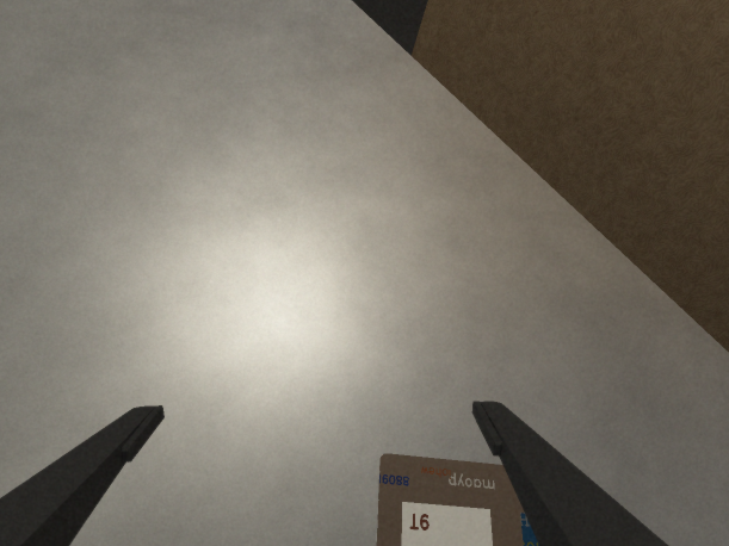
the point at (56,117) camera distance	27.3 cm
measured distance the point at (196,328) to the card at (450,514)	16.4 cm
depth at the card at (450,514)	19.9 cm
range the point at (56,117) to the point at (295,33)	20.7 cm
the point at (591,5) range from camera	49.8 cm
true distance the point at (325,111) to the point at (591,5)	40.3 cm
